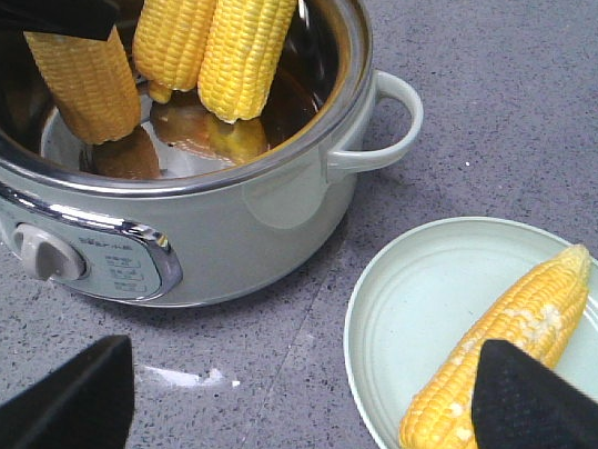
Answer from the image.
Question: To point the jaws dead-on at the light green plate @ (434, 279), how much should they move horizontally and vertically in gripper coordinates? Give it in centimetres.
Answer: right 8.8, down 9.1

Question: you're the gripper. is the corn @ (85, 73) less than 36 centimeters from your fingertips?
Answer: yes

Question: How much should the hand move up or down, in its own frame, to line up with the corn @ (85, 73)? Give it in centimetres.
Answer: up 4.6

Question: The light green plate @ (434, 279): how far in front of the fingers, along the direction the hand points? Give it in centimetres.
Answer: 24.0

